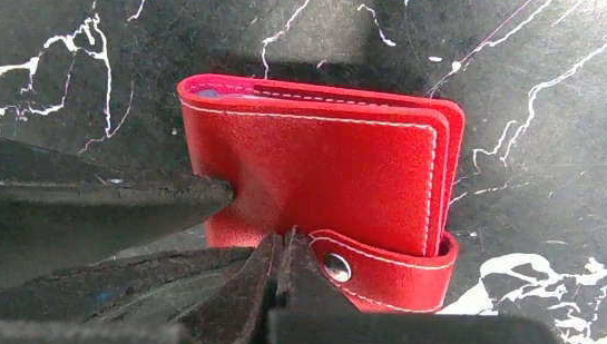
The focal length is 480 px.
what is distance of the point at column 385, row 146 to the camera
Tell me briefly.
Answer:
The point at column 385, row 146 appears at a camera distance of 4.7 inches.
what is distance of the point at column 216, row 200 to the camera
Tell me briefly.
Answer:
The point at column 216, row 200 appears at a camera distance of 5.6 inches.
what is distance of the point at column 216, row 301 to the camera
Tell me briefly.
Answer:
The point at column 216, row 301 appears at a camera distance of 3.5 inches.
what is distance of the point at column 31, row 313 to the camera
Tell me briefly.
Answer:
The point at column 31, row 313 appears at a camera distance of 3.5 inches.
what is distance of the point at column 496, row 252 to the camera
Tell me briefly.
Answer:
The point at column 496, row 252 appears at a camera distance of 5.7 inches.
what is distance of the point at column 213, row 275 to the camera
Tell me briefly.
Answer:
The point at column 213, row 275 appears at a camera distance of 4.7 inches.
